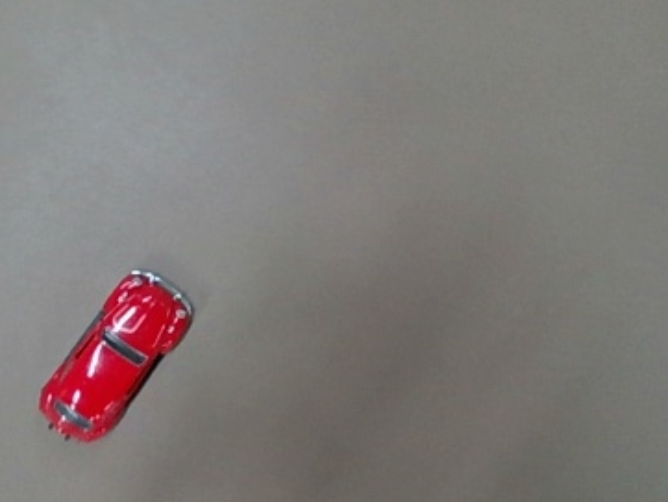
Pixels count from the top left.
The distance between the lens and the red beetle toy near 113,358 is 38.8 cm.
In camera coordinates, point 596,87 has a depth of 45.6 cm.
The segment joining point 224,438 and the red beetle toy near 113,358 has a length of 9.0 cm.
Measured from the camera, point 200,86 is 41.4 cm away.
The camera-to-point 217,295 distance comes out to 42.4 cm.
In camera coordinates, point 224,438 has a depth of 43.1 cm.
